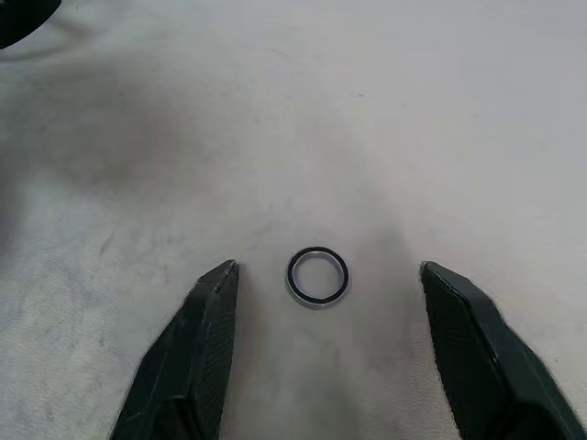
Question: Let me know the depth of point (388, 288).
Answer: The depth at point (388, 288) is 0.114 m.

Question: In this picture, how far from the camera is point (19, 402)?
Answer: Judging by eye, point (19, 402) is 0.095 m from the camera.

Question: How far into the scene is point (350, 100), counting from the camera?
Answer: Point (350, 100) has a depth from the camera of 0.157 m.

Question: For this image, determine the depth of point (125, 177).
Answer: The camera is separated from point (125, 177) by 0.132 m.

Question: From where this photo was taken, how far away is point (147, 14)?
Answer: The z-distance from the camera to point (147, 14) is 0.185 m.

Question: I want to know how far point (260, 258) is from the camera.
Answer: Measured from the camera, point (260, 258) is 0.118 m away.

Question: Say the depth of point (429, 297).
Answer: From the viewpoint of this photo, point (429, 297) is 0.093 m away.

